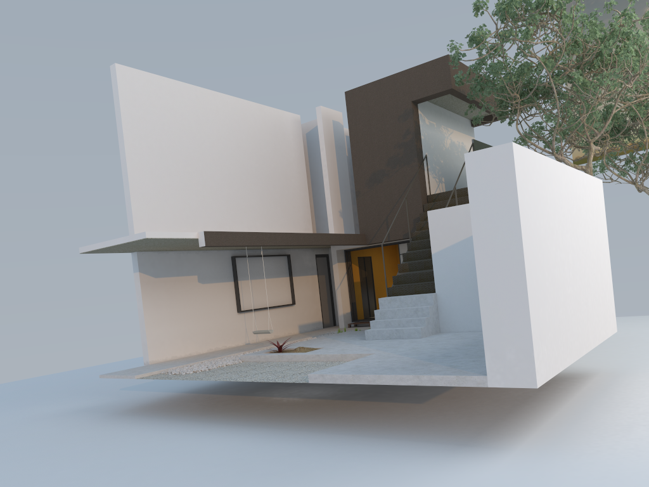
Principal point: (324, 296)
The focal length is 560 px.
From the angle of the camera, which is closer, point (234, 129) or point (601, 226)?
point (601, 226)

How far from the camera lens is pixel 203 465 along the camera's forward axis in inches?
244

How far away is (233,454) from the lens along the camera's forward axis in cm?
652

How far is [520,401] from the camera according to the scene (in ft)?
24.9

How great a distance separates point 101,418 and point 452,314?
639 centimetres

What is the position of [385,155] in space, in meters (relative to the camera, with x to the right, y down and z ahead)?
(1.43, -3.30, 13.12)

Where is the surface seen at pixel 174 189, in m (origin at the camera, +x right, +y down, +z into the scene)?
(-3.10, -2.20, 11.57)

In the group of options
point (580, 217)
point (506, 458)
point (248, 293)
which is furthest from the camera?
point (248, 293)

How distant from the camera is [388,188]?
13.2m

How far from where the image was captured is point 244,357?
10.0 meters

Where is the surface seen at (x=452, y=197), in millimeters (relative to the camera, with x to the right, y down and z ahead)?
(2862, -2204, 12480)

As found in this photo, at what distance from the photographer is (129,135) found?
10.8m

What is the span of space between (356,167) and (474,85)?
375 cm

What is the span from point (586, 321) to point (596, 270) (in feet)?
3.49

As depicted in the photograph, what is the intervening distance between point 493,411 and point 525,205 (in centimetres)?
291

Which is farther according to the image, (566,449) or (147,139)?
(147,139)

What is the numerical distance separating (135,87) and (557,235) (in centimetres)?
859

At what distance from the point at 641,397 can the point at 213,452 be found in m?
5.39

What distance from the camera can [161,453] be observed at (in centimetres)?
691

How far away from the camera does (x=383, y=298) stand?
1079 cm

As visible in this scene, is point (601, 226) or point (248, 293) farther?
point (248, 293)

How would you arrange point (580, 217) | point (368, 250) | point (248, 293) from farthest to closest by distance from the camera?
1. point (368, 250)
2. point (248, 293)
3. point (580, 217)

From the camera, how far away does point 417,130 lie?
1275cm
